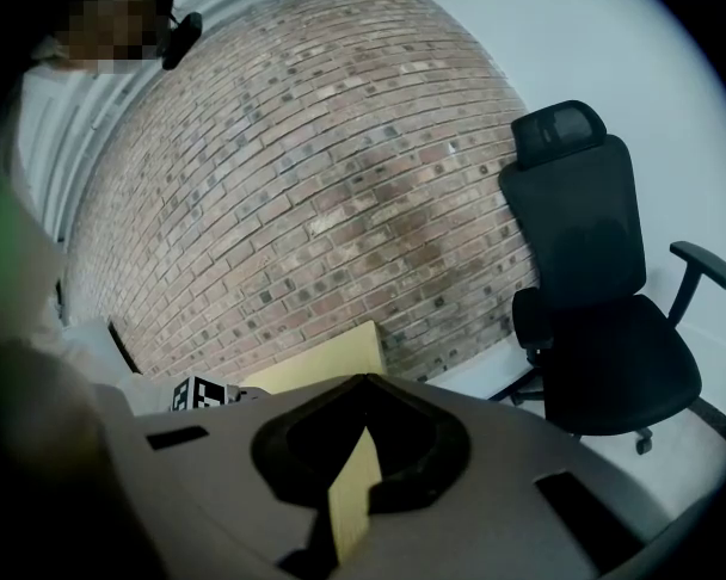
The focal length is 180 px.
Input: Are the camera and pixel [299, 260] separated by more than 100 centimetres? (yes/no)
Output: No
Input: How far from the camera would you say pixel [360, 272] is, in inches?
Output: 22.7 inches
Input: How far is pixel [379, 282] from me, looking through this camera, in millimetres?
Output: 587 millimetres
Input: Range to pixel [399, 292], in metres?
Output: 0.598 metres
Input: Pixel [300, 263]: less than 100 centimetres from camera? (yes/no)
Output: Yes
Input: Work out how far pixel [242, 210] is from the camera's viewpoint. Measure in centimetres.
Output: 50.6 centimetres
